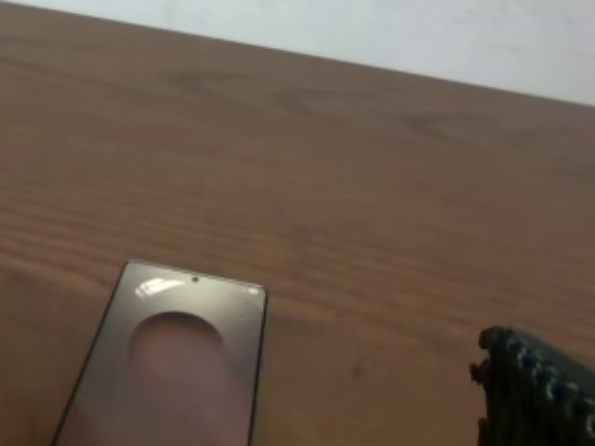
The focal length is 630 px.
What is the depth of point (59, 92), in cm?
48.3
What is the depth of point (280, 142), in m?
0.47
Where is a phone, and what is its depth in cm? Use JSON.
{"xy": [157, 419], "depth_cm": 26.8}
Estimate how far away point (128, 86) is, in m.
0.51
